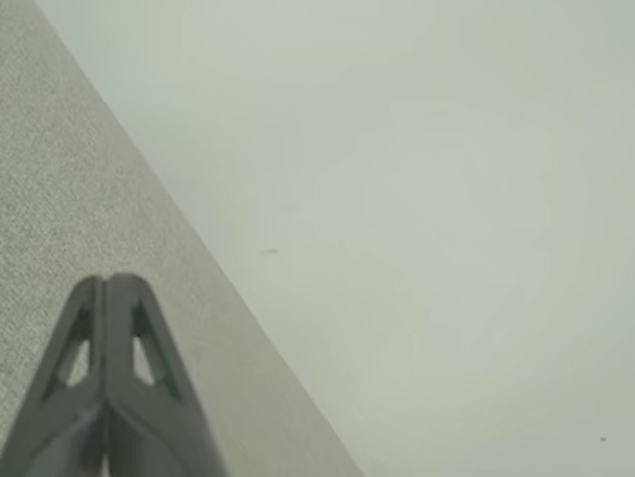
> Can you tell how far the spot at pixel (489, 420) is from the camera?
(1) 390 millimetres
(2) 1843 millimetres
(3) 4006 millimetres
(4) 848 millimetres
(4) 848 millimetres
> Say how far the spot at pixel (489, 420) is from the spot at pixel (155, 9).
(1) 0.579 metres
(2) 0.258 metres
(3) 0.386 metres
(1) 0.579 metres
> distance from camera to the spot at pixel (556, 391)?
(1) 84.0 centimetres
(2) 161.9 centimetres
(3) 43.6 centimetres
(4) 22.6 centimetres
(1) 84.0 centimetres
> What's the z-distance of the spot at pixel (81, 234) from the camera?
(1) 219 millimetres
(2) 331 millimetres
(2) 331 millimetres
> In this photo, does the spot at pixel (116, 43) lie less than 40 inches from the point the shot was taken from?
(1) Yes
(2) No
(1) Yes
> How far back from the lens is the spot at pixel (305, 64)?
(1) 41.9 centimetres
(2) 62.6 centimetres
(2) 62.6 centimetres
